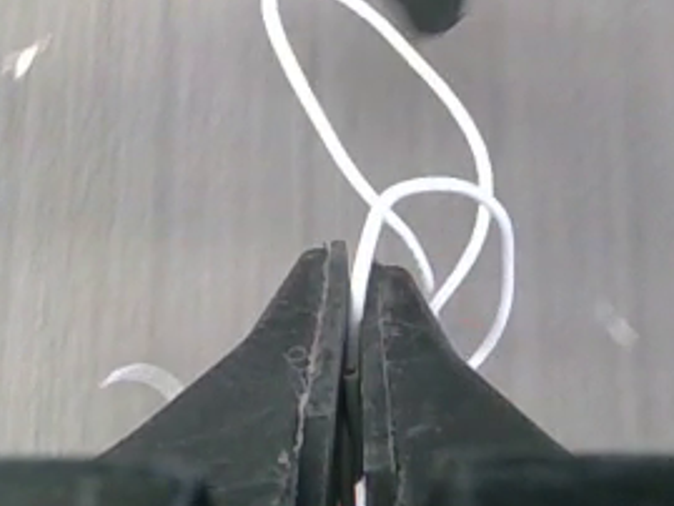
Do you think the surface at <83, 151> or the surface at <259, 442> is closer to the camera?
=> surface at <259, 442>
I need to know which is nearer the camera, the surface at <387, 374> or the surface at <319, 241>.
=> surface at <387, 374>
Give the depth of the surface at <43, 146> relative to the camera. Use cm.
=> 47.6
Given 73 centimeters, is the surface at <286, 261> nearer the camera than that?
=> yes
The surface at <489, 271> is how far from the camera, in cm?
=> 49.6
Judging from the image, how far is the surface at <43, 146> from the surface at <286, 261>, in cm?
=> 11.8
